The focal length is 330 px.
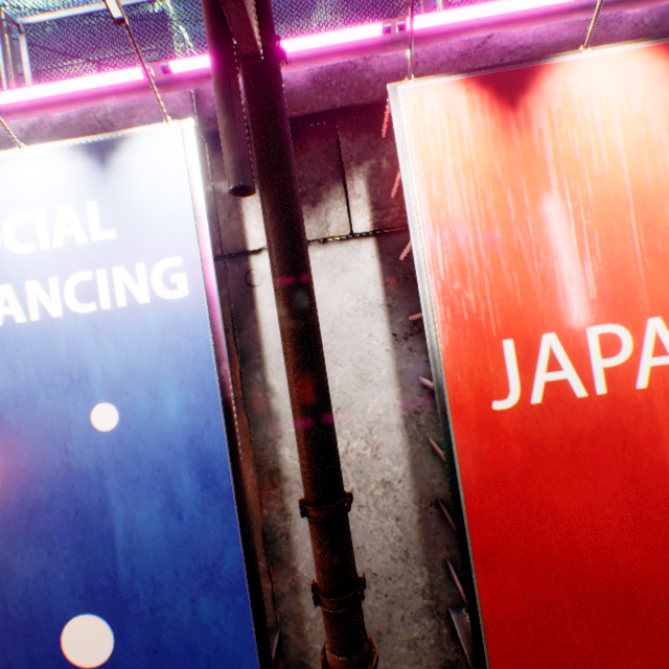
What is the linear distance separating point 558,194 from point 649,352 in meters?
1.26

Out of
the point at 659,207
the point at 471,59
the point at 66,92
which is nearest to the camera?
the point at 659,207

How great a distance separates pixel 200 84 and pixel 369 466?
4.18m

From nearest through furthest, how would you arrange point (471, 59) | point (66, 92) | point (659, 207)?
point (659, 207), point (471, 59), point (66, 92)

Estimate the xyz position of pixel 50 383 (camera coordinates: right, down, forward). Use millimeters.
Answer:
(-2093, 358, 2467)

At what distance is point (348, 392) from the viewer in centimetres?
307

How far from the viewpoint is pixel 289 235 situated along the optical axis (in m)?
1.61

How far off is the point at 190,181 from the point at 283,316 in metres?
1.56

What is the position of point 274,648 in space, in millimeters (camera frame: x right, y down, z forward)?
(-516, 2694, 2869)

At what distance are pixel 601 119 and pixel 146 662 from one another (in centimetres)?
505

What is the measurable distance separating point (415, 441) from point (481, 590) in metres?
1.11

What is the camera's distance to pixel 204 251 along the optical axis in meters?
2.46

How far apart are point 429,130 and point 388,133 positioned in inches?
29.8

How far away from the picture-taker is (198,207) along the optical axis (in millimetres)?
2461

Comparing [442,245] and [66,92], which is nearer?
[442,245]

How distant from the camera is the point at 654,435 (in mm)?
2309

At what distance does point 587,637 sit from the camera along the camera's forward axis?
7.59 feet

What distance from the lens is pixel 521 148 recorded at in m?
2.36

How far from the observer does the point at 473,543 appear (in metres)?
2.35

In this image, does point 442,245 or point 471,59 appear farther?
point 471,59

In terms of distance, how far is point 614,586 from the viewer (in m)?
2.31

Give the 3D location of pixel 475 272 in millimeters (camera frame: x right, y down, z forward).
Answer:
(992, -439, 2361)
